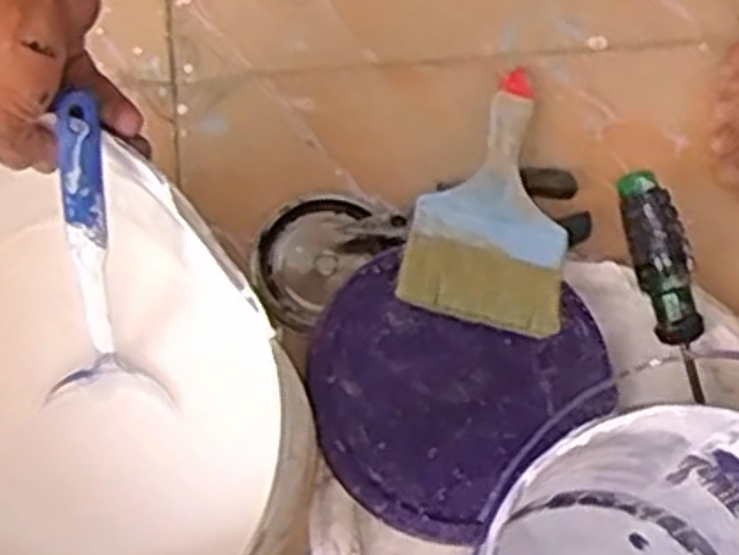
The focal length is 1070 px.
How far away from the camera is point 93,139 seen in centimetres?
49.9

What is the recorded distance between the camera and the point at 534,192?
0.710m

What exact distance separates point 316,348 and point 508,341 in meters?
0.118

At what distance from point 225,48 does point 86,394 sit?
0.278 metres

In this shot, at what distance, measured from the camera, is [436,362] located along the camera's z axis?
65.8 centimetres

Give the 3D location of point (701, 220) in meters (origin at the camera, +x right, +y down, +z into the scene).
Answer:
(0.224, -0.038, 0.740)

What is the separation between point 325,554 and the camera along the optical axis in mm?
621

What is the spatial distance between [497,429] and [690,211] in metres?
0.212

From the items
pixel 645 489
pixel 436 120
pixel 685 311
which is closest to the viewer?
pixel 645 489

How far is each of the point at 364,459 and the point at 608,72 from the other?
327mm

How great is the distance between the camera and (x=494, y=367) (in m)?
0.662

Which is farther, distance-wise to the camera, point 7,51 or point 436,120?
point 436,120

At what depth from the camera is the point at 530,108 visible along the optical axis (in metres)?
0.727

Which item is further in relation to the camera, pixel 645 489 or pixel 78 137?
pixel 645 489

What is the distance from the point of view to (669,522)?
62.4 centimetres

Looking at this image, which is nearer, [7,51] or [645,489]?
[7,51]

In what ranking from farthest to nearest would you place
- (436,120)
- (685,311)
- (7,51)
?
1. (436,120)
2. (685,311)
3. (7,51)

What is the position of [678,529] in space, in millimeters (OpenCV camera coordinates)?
(176, 144, 620)

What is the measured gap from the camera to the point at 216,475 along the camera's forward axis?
22.98 inches

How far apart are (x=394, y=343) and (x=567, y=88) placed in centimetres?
23.2

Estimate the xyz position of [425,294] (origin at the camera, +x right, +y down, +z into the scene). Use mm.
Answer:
(33, 10, 632)

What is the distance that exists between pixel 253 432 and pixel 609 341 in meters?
0.248

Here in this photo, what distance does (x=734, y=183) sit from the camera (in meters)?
0.736
